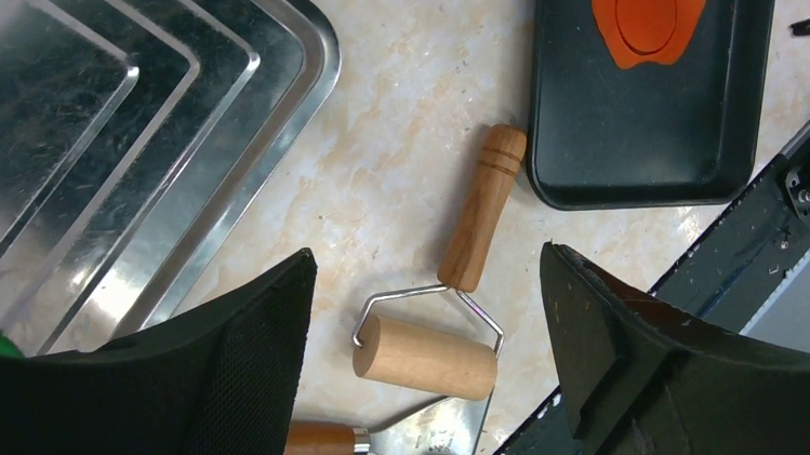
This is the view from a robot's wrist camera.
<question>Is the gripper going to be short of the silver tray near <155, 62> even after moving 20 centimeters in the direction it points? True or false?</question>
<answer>False.</answer>
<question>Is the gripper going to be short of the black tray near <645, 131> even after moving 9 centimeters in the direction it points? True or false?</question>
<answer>True.</answer>
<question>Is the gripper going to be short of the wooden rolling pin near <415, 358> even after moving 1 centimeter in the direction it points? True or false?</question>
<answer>True.</answer>
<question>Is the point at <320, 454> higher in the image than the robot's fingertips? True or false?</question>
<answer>False.</answer>
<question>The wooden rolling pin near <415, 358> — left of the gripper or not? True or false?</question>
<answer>True.</answer>
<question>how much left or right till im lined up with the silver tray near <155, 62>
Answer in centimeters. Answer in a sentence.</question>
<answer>Relative to the jaws, the side-to-side position of the silver tray near <155, 62> is 15.3 centimeters left.</answer>
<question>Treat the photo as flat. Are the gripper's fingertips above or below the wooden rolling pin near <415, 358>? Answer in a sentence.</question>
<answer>In the photo, the gripper's fingertips are above the wooden rolling pin near <415, 358>.</answer>
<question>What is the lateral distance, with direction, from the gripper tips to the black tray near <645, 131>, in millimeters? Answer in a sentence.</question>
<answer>I need to move sideways to line up with the black tray near <645, 131>, and the move is 177 millimeters right.</answer>
